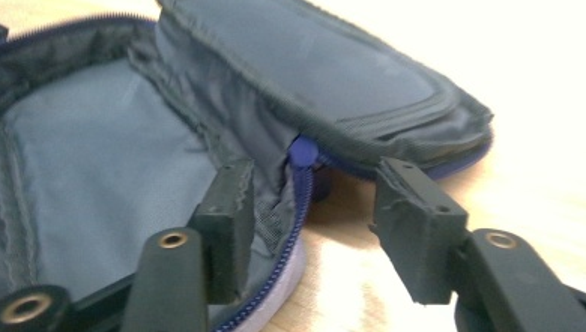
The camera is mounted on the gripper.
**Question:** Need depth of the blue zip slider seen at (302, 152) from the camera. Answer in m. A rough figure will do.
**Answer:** About 0.12 metres.

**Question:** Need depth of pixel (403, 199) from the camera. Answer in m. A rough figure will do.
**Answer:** About 0.08 metres.

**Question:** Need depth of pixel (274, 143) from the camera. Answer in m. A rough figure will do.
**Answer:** About 0.14 metres.

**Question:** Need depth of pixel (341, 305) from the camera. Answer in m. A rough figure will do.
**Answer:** About 0.13 metres.

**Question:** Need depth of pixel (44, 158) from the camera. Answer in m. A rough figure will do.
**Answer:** About 0.17 metres.

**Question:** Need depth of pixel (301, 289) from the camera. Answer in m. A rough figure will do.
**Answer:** About 0.13 metres.

